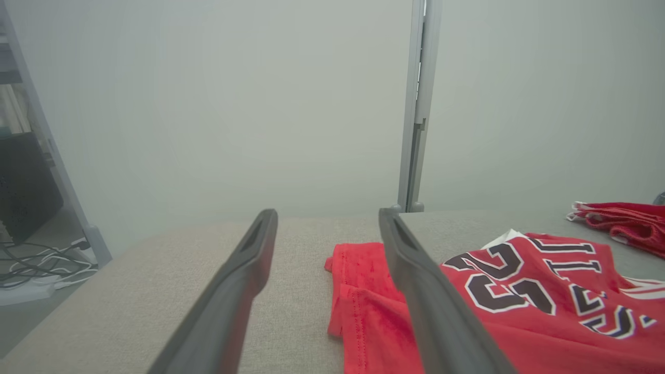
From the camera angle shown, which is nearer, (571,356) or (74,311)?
(571,356)

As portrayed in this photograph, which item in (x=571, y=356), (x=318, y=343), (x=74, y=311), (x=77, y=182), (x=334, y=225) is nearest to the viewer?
(x=571, y=356)

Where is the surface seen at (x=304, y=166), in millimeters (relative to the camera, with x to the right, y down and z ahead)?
(-80, -44, 720)

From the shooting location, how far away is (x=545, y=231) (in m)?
0.40

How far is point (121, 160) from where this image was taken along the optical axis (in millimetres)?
642

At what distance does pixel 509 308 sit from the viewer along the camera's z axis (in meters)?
0.21

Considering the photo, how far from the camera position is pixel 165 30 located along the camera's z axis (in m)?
0.56

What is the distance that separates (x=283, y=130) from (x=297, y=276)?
0.44 meters

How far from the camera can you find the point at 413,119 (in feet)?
2.37

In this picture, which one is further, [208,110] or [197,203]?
[197,203]

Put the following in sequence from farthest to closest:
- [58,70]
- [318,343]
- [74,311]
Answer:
[58,70] > [74,311] > [318,343]

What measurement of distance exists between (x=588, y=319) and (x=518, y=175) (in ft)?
2.39

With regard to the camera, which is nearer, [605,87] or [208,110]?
[208,110]

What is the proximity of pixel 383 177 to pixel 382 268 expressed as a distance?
1.680 ft

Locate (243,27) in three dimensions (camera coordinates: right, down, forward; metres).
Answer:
(-0.205, -0.357, 0.581)

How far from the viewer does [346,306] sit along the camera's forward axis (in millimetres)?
227

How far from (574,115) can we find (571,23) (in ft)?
0.85

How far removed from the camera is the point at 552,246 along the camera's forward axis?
249 millimetres

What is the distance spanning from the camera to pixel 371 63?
651 mm

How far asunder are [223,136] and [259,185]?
6.33 inches

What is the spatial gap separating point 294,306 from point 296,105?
0.51 metres

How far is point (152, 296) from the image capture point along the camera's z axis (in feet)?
1.00

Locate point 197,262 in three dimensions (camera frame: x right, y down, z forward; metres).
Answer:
(-0.195, 0.116, 0.367)
